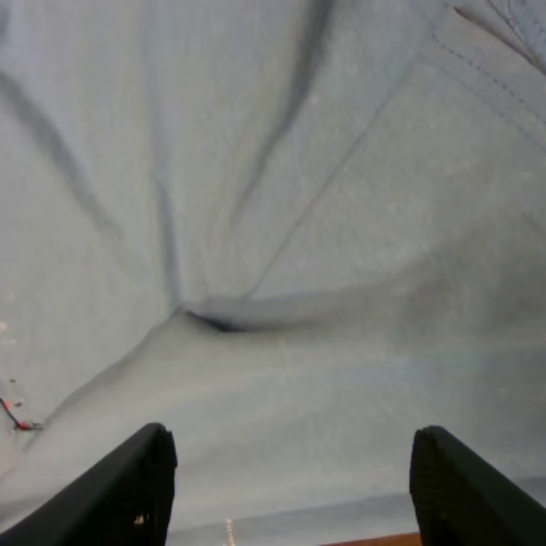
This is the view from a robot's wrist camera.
Give the fingertip-relative position of the cloth located at (x=361, y=179), gripper frame. A rough figure will do.
0.03 m right / 0.03 m up / 0.11 m forward
